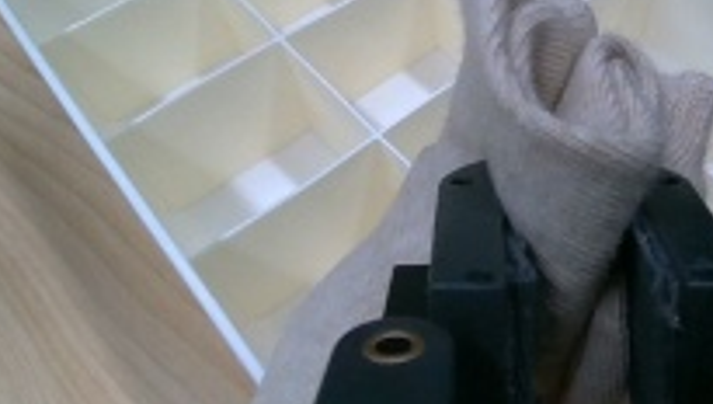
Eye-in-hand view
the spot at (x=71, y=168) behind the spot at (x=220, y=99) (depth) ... 2 inches
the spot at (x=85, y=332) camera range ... 11 inches
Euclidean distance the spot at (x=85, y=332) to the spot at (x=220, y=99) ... 4 inches
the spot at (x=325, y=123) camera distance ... 11 inches
